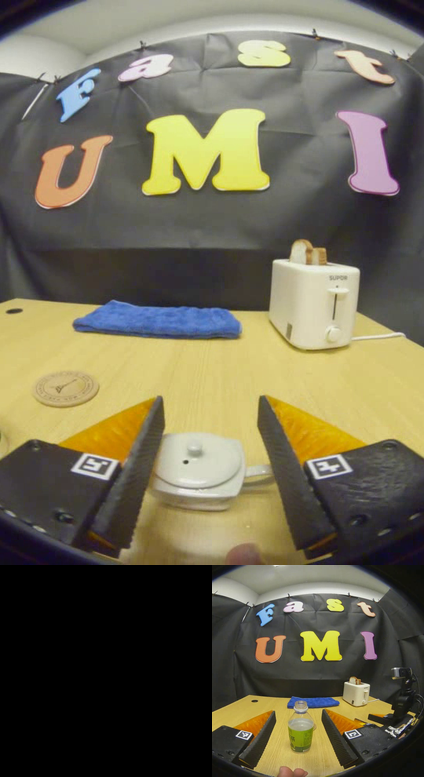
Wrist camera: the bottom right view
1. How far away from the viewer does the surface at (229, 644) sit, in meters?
Estimated at 0.561 meters.
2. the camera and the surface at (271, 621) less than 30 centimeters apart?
nope
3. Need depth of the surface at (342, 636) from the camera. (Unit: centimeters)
79.2 centimeters, roughly.
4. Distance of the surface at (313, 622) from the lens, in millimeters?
It's roughly 776 millimeters from the lens.
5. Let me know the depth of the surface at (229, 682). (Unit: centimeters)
That's 55.6 centimeters.
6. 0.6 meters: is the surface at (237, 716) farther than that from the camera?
nope
